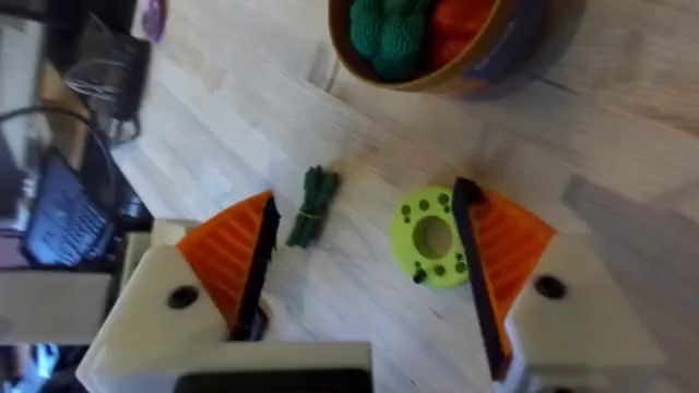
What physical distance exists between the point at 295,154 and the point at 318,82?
0.093m

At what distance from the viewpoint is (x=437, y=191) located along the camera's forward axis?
353 mm

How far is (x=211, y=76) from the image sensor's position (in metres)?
0.640

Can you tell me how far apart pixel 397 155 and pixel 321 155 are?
0.105m

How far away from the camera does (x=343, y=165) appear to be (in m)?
0.450

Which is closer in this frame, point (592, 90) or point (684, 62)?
point (684, 62)

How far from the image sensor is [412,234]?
36.6 centimetres

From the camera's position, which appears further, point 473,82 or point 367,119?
point 367,119

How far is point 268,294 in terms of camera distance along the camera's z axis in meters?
0.516

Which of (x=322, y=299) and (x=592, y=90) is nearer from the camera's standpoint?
(x=592, y=90)

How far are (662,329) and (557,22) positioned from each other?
0.235 meters

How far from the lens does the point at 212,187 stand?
61.6 centimetres

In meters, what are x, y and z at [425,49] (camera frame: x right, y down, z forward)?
(0.053, -0.106, 0.299)

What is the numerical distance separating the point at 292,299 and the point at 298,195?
12.7 centimetres

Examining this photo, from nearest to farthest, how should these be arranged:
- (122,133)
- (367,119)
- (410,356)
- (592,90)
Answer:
(592,90) < (410,356) < (367,119) < (122,133)

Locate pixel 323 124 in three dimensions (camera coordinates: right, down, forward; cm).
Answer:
(-3.6, -7.8, 47.4)

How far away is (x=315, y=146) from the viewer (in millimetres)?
479

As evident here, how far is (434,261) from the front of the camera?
0.352 meters

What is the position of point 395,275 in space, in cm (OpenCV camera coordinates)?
(4.1, 8.4, 39.8)

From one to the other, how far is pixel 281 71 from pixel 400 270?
0.307 metres

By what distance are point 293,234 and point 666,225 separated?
33.8 centimetres

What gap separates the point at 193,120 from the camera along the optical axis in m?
0.667

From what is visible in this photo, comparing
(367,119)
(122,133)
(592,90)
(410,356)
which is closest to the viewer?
(592,90)
